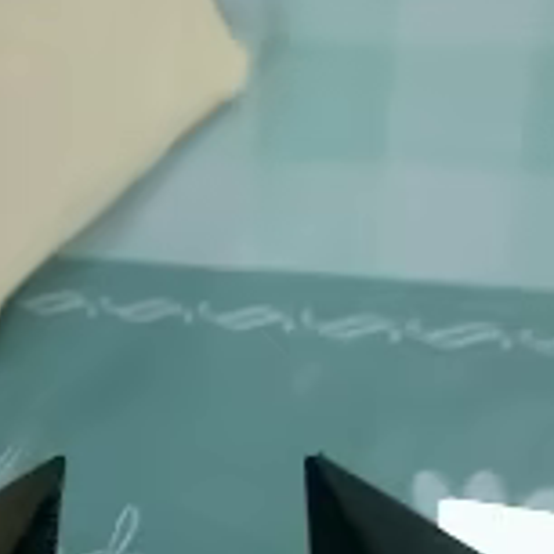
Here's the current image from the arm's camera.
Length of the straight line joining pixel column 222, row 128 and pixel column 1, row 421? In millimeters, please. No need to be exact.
roughly 154 mm
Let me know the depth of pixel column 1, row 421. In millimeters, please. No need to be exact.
roughly 335 mm
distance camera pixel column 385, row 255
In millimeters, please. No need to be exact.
roughly 301 mm
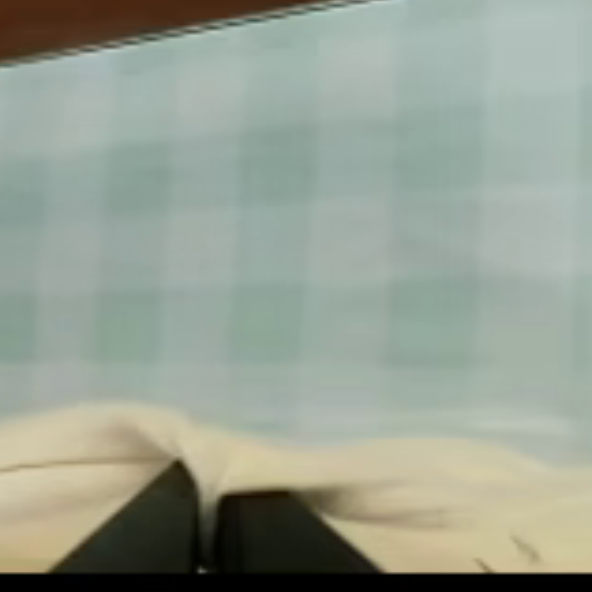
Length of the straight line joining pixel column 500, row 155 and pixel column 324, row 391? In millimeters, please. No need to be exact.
roughly 136 mm
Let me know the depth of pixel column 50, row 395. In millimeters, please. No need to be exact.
roughly 469 mm
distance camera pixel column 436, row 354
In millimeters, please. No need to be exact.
roughly 400 mm
